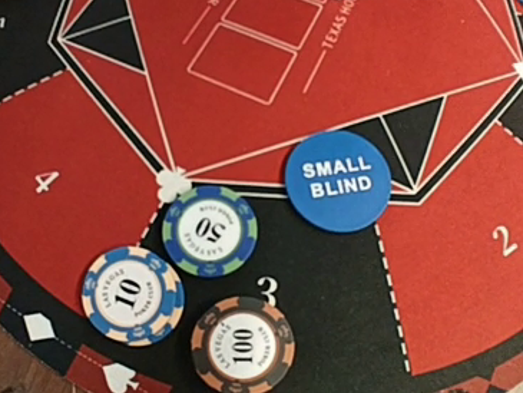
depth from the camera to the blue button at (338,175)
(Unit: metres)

Roughly 0.212 m.

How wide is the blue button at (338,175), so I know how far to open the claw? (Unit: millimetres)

Around 48 mm across.

